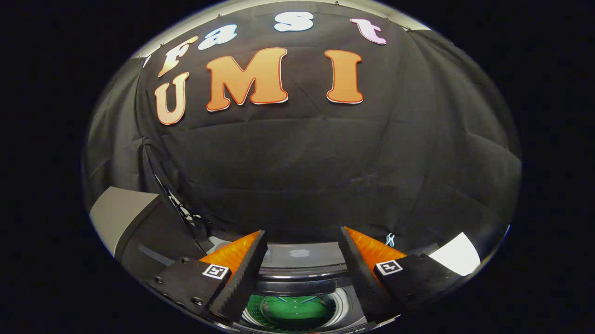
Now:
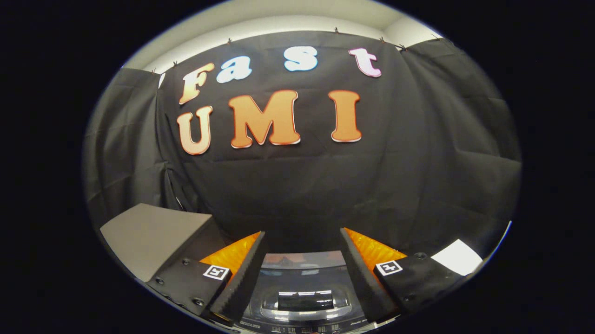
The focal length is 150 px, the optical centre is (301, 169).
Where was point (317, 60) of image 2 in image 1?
[312, 22]
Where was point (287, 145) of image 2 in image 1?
[272, 104]
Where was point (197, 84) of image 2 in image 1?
[178, 56]
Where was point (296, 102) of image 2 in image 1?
[285, 59]
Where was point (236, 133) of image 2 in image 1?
[213, 95]
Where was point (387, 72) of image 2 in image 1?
[394, 43]
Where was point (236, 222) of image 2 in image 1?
[218, 199]
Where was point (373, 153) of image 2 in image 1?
[375, 119]
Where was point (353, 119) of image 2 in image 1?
[354, 80]
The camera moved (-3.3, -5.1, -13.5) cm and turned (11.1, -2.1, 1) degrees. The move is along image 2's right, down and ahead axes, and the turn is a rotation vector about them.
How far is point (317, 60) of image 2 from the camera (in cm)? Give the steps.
Same point in image 1: (312, 22)
Lens distortion: too large to triangulate
Depth ≈ 63.2 cm
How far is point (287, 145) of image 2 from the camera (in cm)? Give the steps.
Same point in image 1: (272, 104)
Lens distortion: too large to triangulate
Depth ≈ 75.9 cm
